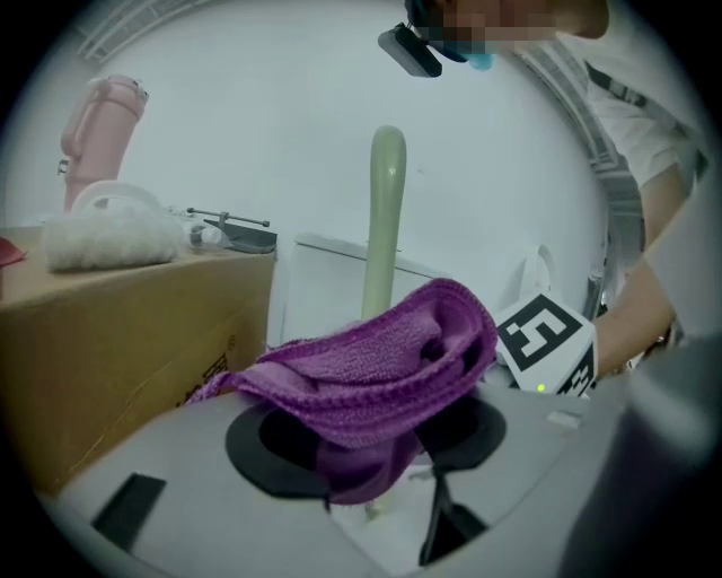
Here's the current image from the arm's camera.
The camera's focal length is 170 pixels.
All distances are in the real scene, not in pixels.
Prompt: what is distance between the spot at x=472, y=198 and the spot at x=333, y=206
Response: 542 millimeters

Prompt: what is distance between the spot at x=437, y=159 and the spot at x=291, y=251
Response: 617 millimeters

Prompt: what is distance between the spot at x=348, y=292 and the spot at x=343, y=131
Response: 552 millimeters

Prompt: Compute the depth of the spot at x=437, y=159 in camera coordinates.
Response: 515 millimeters

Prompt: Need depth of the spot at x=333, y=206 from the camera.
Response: 507 millimeters

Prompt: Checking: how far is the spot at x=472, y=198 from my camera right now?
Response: 567 millimeters

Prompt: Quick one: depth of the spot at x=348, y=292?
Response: 345 millimeters

